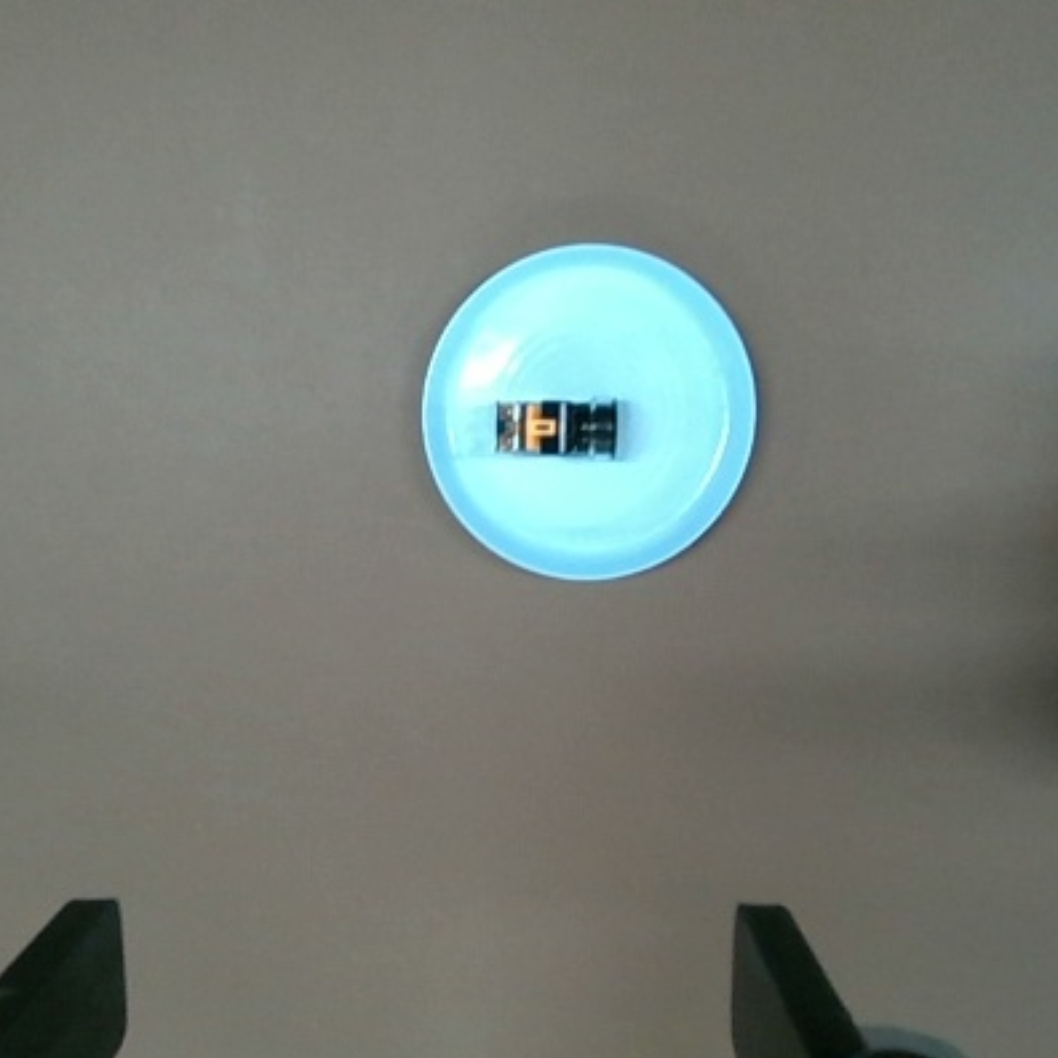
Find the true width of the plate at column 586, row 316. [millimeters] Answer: Maybe 187 mm.
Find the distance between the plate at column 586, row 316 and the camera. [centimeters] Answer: Approximately 58.3 cm.
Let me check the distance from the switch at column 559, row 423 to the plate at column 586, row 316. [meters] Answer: About 0.068 m.
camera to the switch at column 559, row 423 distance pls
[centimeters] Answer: Roughly 56.2 cm.
